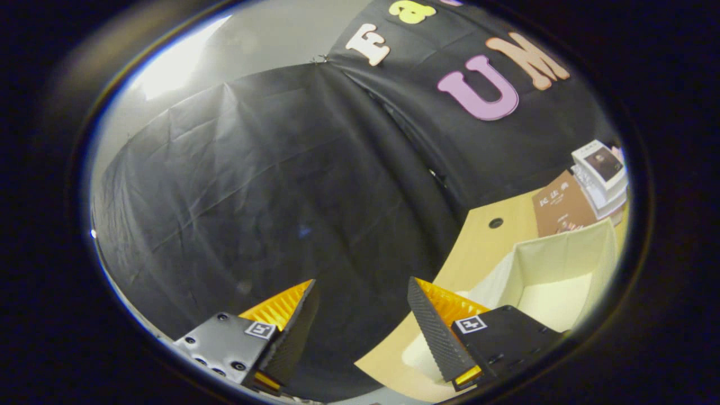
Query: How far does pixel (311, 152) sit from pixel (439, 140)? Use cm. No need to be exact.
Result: Around 56 cm.
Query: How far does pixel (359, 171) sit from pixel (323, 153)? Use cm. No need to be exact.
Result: Around 15 cm.
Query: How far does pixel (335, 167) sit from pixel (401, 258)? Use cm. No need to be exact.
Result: Around 45 cm.
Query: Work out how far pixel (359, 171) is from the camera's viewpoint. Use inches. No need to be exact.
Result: Around 26 in.
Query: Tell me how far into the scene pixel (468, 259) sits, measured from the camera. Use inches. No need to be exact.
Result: Around 19 in.
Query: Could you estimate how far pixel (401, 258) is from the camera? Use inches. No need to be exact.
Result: Around 26 in.
